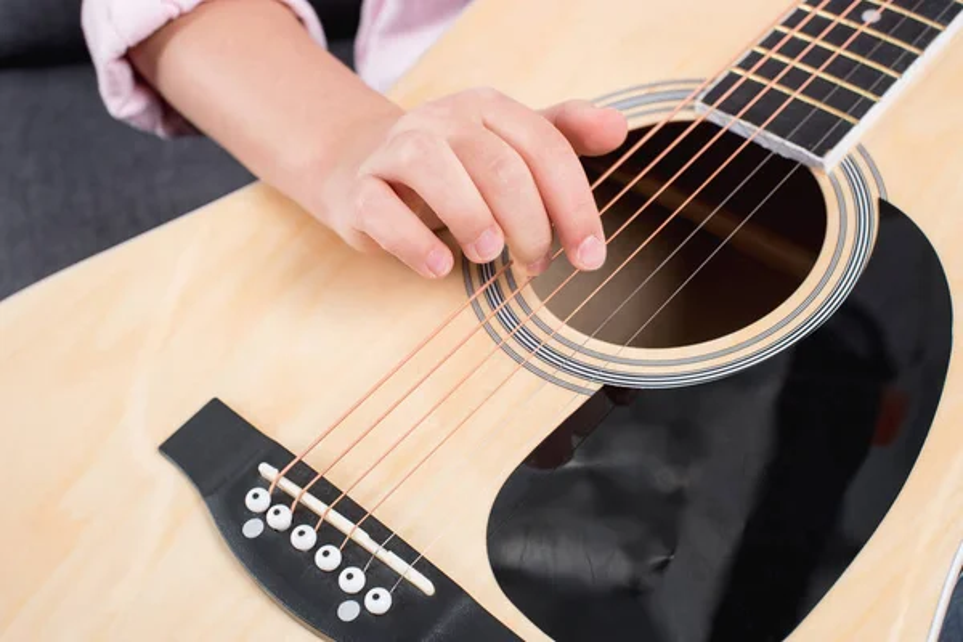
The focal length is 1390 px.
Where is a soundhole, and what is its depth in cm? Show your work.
Location: (694, 241)
Edges: (556, 315), (812, 177)
Apparent span = √((812 − 556)² + (315 − 177)²) = 291 px
Physical span ≈ 10.5 cm
Depth = focal length × physical span / apparent span = 1390 × 10.5 / 291 = 50.2 cm
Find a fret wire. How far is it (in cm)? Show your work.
Location: (816, 73)
Edges: (753, 47), (878, 98)
Apparent span = √((878 − 753)² + (98 − 47)²) = 135 px
Physical span ≈ 4.8 cm
Depth = focal length × physical span / apparent span = 1390 × 4.8 / 135 = 49.4 cm
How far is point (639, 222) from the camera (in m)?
0.53
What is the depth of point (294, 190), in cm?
47.9
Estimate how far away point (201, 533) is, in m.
0.41
